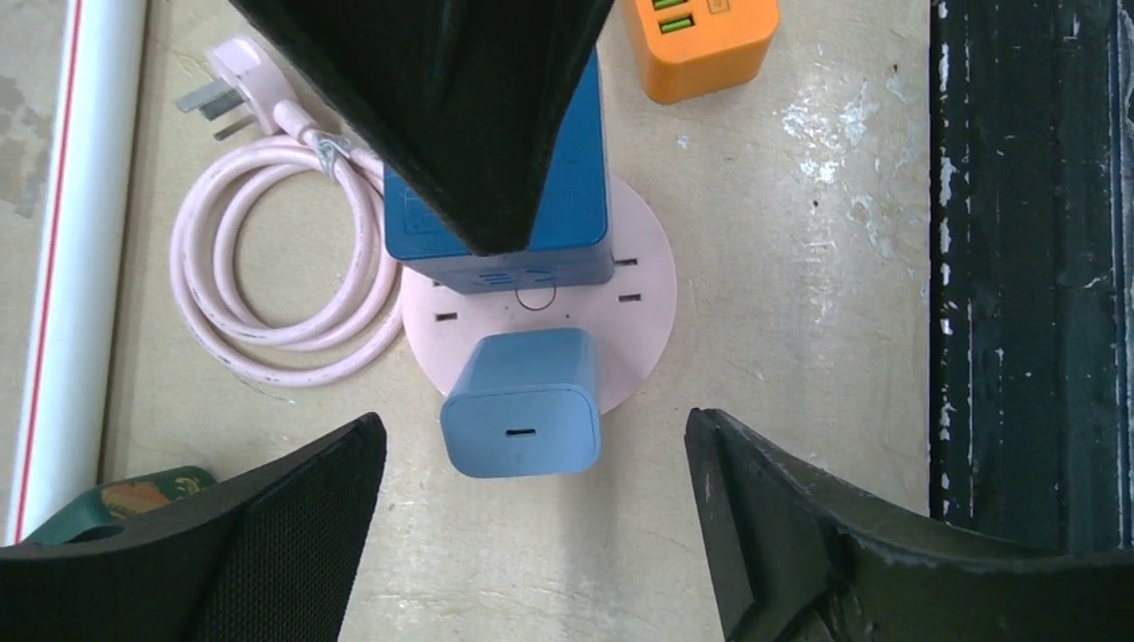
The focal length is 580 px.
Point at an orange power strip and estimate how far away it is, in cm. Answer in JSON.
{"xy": [698, 39], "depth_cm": 20.5}
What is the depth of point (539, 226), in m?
0.148
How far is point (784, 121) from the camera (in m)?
0.231
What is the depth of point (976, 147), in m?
0.220
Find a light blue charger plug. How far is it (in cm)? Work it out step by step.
Location: (522, 428)
Opposite edges: (442, 409), (597, 398)
Size in the image = sqrt((597 - 442)^2 + (409 - 398)^2) = 155 px
Real size ≈ 4.1 cm
Distance from the camera = focal length * real size / size in the image = 580 * 4.1 / 155 = 15.3 cm
